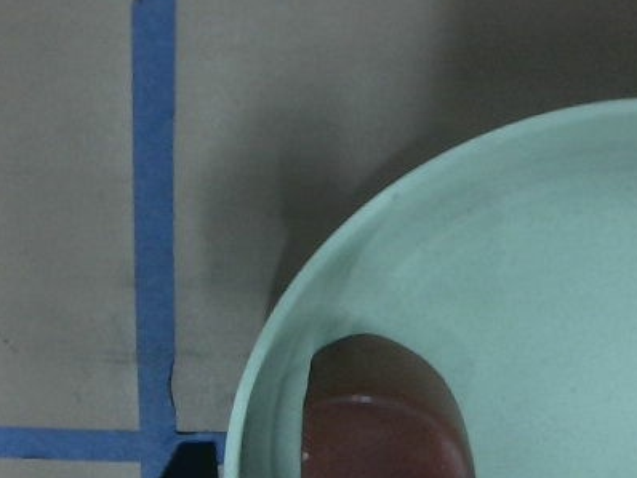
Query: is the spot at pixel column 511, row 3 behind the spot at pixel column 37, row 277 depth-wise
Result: no
